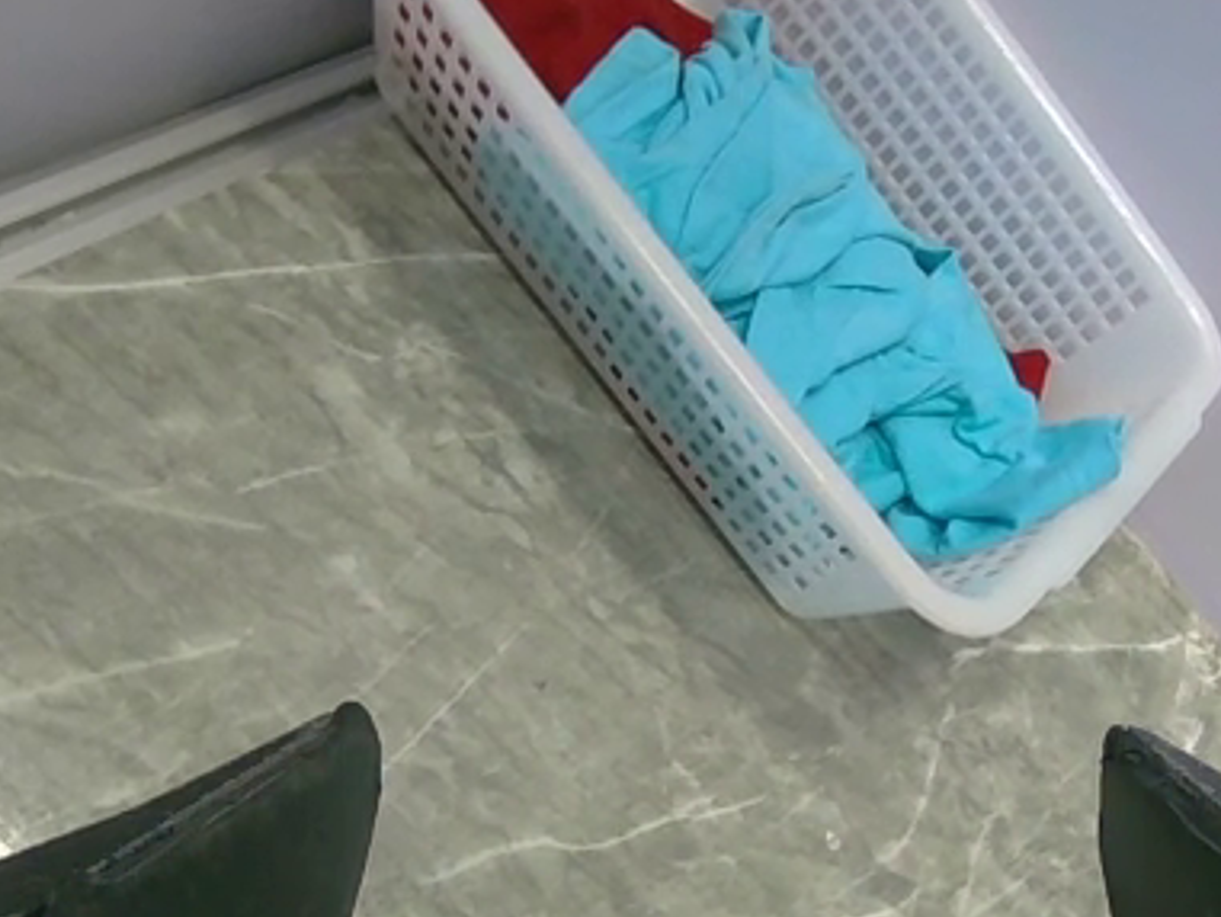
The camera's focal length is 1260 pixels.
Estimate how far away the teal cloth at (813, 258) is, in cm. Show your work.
Actual size: about 24.2 cm
Endpoints: (620, 41), (1044, 518)
Size in the image = sqrt((1044 - 620)^2 + (518 - 41)^2) = 638 px
Distance = focal length * actual size / size in the image = 1260 * 24.2 / 638 = 47.8 cm
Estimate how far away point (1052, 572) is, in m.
0.446
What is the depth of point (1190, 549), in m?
0.650
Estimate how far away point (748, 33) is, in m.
0.539
